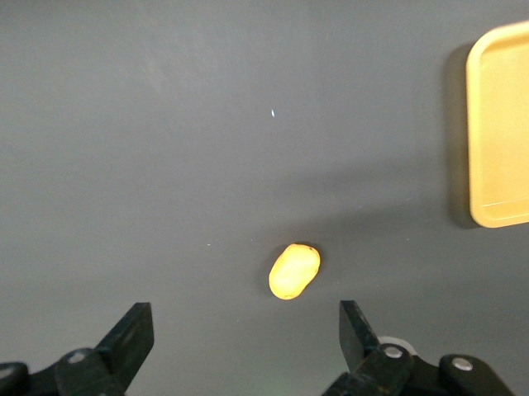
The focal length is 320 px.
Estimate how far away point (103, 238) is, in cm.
49.5
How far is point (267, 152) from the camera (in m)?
0.456
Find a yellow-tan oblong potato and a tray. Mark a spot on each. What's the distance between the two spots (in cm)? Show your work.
Yellow-tan oblong potato: at (296, 267), depth ≈ 46.6 cm
Tray: at (498, 58), depth ≈ 41.6 cm
Offset across the image ≈ 38.6 cm
Depth offset = 46.6 − 41.6 = 5.0 cm
Straight-line distance = √(offset across the image² + depth offset²) = √(38.6² + 5.0²) = 38.9 cm
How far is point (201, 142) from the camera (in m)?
0.452
